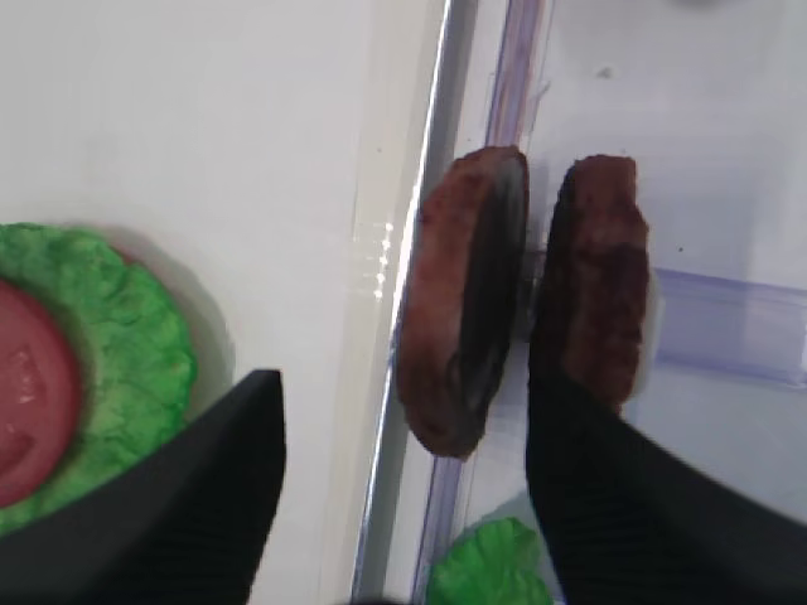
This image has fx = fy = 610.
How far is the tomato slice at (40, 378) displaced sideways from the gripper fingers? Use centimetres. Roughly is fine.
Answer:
13 centimetres to the left.
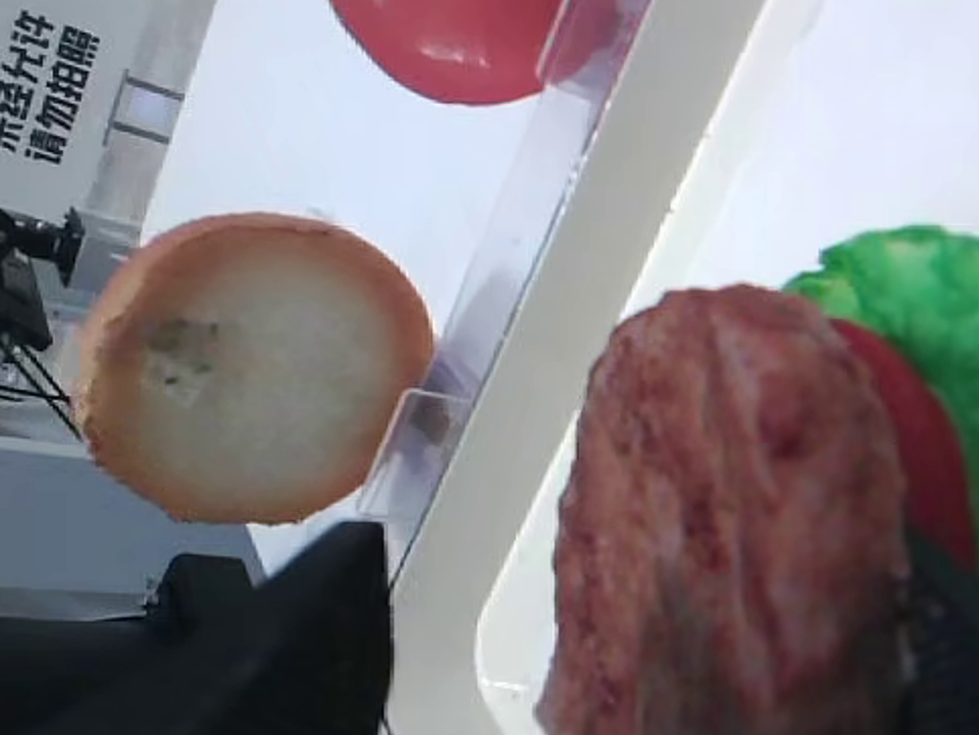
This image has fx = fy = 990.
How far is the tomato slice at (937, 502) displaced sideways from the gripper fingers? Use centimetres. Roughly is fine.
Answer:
4 centimetres to the right.
